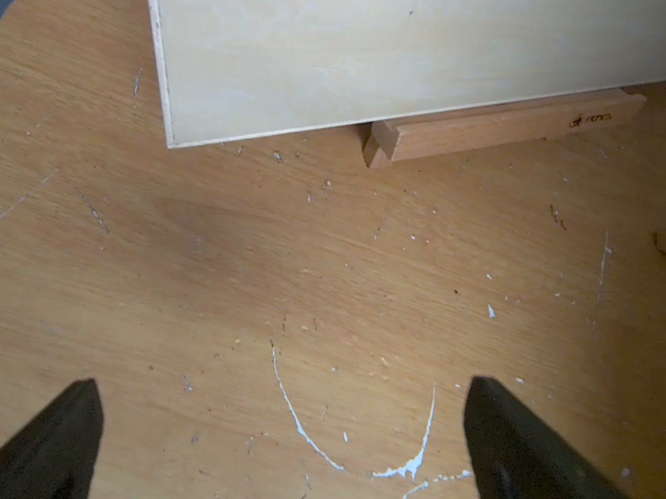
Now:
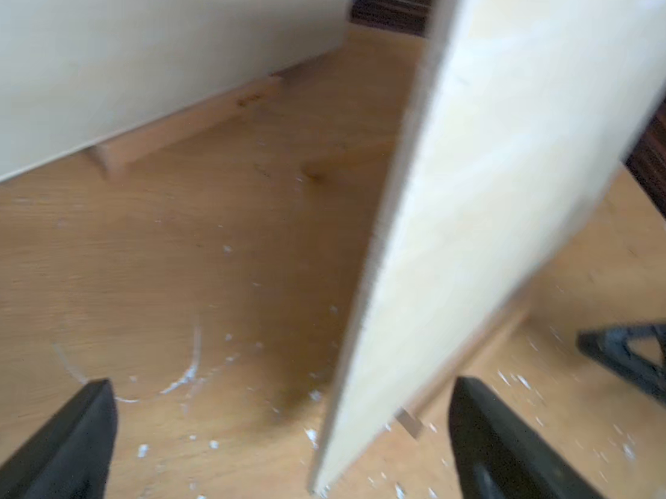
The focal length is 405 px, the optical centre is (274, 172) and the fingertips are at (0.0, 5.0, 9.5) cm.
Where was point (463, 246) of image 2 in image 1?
out of view
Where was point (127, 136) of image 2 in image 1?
[426, 124]
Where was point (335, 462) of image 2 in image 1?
out of view
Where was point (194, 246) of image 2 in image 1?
[451, 290]
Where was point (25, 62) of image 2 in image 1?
out of view
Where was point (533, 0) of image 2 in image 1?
out of view
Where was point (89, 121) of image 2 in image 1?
[392, 91]
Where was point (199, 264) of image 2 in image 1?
[452, 319]
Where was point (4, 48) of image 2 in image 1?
out of view
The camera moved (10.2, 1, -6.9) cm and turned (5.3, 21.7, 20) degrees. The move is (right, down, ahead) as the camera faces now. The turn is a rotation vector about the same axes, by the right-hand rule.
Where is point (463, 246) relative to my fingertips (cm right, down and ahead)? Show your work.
In image 1: out of view, so can't triangulate
Depth by eye: about 19.2 cm
Right of the camera: about 8.9 cm
Down from the camera: about 3.3 cm
Offset = (right, down, depth) - fingertips = (8.9, 3.3, 19.2) - (0.0, 5.0, 9.5) = (8.9, -1.7, 9.7) cm
If I closed now, would that point be between the fingertips? no
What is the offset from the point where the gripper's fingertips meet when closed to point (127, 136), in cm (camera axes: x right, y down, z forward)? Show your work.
In image 1: (426, 124)
Lens distortion: small
Corrected for the turn = (426, 124) rotated by (-5.3, -21.7, -20) degrees = (251, 143)
Disparity in x = 251 - 127 = 124 px
Pixels from centre = 251 - 274 = -23 px
Depth = (focal length * move right - pixels from centre * move ahead) / disparity = (405 * 10.2 - (-23) * (-6.9)) / 124 = (4131 - 158.7) / 124 = 3972.3 / 124 = 32.0 cm
Right of the camera = (x - centre x) * depth / focal length = (127 - 274) * 32.0 / 405 = -11.6 cm
Down from the camera = (y - centre y) * depth / focal length = (136 - 172) * 32.0 / 405 = -2.8 cm
Offset = (right, down, depth) - fingertips = (-11.6, -2.8, 32.0) - (0.0, 5.0, 9.5) = (-11.6, -7.8, 22.5) cm
If I closed now, would that point be between the fingertips? no
